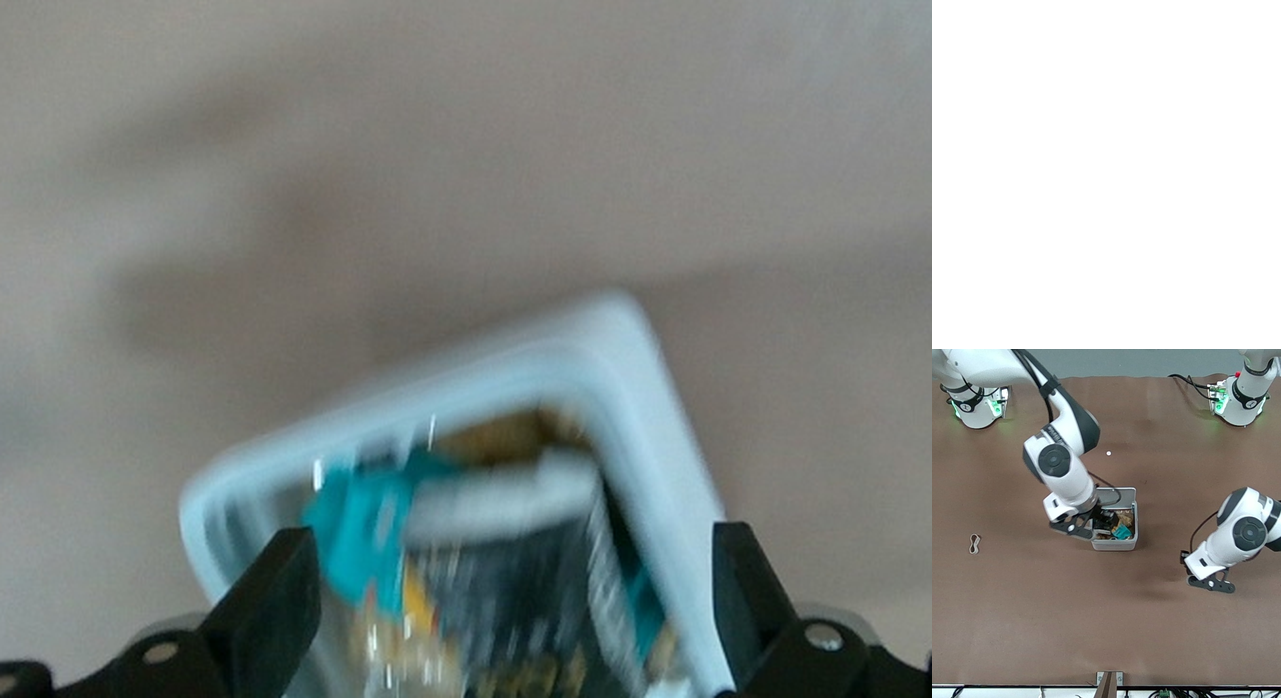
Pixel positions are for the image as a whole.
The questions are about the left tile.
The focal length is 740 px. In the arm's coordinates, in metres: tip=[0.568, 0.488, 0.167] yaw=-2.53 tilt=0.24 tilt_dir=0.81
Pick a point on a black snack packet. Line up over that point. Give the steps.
Black snack packet: pixel (522, 614)
Spot straight below the gripper: (585, 419)
Offset right in the image ≈ -0.017 m
Offset up in the image ≈ -0.061 m
Image right, in the arm's axes = (cos(yaw), sin(yaw)) = (cos(-2.53), sin(-2.53)) = (-0.819, -0.574)
Image up, in the arm's axes = (-sin(yaw), cos(yaw)) = (0.574, -0.819)
Move = offset right × image right + offset up × image up = -0.017 × (-0.819, -0.574) + (-0.061) × (0.574, -0.819) = (-0.021, 0.060) m
New position = tip + move = (0.568, 0.488) + (-0.021, 0.060) = (0.547, 0.548) m
Distance to move = √((-0.021)² + 0.060²) = 0.064 m
Already lined up (within 0.02 m)? 0.064 ≥ 0.02, so no
